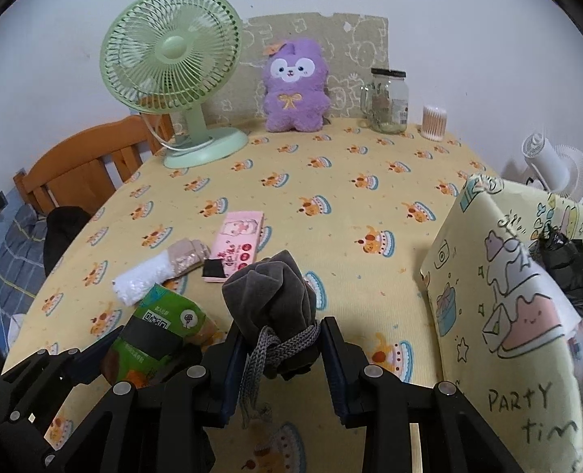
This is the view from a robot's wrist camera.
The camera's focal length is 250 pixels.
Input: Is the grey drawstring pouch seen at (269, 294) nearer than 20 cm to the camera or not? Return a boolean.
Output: True
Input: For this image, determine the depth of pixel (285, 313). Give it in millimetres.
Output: 103 mm
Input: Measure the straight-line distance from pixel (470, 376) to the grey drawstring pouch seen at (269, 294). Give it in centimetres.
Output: 10.8 cm
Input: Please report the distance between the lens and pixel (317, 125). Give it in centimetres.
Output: 47.8 cm
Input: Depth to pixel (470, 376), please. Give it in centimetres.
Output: 8.5 cm
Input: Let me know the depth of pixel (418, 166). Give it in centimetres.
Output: 34.5 cm
